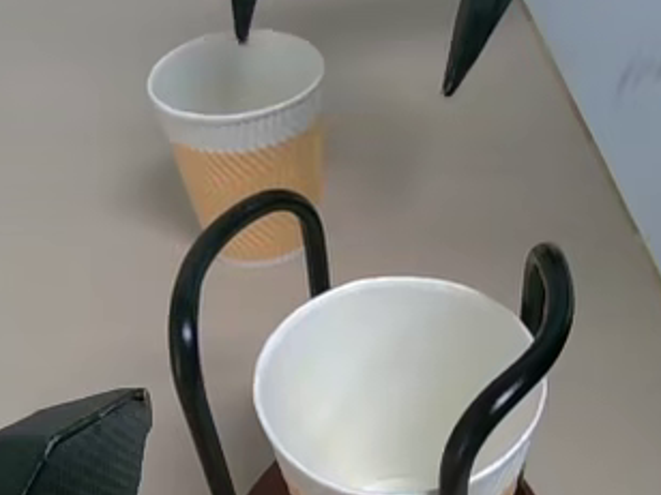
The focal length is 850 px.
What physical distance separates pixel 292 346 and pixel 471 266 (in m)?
0.168

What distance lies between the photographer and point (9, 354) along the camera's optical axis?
352 millimetres

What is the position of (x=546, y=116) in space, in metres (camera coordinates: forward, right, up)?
(0.454, 0.113, 0.068)

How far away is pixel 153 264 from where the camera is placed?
0.388 metres

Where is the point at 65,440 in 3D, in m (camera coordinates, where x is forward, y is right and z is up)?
(0.077, -0.025, -0.018)

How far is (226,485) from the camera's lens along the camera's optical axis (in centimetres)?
21.4

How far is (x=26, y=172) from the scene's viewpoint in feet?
1.478

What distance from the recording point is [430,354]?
0.241 m

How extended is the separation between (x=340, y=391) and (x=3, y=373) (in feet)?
0.555

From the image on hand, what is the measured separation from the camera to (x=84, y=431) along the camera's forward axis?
0.082m

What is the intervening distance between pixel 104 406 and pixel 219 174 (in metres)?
0.264

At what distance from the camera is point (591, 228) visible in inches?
15.26

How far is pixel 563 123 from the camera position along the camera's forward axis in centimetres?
44.8

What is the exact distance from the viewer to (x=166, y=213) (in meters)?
0.416

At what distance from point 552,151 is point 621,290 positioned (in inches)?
3.91

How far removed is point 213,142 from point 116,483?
10.16 inches

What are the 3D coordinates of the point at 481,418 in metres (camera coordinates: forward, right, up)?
(0.168, 0.030, -0.035)

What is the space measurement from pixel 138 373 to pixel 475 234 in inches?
6.39
